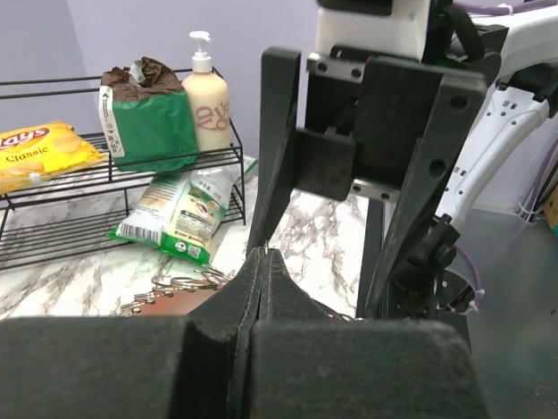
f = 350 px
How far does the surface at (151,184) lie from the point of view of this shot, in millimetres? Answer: About 604 mm
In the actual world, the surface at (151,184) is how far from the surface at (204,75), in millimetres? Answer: About 203 mm
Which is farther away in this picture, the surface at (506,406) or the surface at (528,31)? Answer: The surface at (506,406)
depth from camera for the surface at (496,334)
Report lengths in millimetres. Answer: About 501 mm
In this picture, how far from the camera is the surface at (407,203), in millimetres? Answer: About 178 mm
